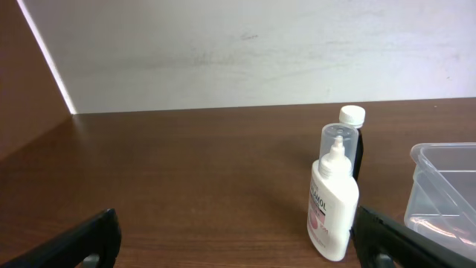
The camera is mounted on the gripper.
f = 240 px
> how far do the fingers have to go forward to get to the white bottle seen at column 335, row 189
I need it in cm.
around 10.2 cm
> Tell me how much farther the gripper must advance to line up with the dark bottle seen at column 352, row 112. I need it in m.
around 0.215 m
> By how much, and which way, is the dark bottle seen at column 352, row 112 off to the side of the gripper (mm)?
right 145 mm
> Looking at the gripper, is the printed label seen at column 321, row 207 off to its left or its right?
right
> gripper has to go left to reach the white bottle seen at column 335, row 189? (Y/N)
N
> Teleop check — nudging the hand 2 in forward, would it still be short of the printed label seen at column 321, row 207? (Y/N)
Y
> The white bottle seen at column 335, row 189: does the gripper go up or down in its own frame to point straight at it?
down
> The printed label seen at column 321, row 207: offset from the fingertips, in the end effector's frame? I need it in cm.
right 8.0 cm; down 9.3 cm; forward 10.7 cm
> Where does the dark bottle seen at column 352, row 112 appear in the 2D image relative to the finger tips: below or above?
above
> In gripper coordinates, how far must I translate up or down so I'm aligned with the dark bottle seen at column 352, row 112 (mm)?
down 37 mm
